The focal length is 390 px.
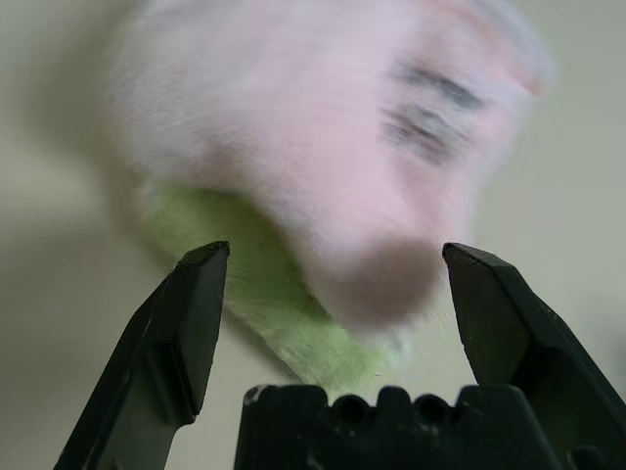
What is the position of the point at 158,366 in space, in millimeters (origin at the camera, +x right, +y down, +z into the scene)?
(-30, 26, 78)

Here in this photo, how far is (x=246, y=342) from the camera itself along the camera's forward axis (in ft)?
0.623

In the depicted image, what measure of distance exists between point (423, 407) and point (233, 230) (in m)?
0.115

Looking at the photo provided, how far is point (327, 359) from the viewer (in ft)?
0.567

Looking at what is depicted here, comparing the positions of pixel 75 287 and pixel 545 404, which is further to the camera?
pixel 75 287

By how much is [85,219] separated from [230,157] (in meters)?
0.106

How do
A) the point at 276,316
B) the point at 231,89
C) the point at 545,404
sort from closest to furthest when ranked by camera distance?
the point at 545,404 < the point at 231,89 < the point at 276,316

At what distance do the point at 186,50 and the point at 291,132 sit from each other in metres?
0.046

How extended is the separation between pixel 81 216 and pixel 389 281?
0.152 m

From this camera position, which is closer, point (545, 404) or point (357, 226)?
point (545, 404)

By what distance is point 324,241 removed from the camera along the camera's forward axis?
0.127m

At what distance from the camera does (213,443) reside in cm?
16.9

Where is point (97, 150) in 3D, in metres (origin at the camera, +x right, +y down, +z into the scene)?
(-0.113, -0.047, 0.207)

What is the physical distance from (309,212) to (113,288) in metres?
0.112

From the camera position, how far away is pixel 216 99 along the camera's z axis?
125 mm

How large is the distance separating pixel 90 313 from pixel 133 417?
0.125 metres

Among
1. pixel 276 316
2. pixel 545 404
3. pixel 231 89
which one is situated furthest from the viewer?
pixel 276 316

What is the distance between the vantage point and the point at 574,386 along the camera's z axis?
7.1cm

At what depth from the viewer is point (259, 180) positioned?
0.125 m

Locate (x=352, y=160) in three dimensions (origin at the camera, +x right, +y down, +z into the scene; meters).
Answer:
(0.015, -0.027, 0.134)

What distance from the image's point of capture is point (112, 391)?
0.066m

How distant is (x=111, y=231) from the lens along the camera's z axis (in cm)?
19.1

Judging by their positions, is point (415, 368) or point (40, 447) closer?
point (40, 447)
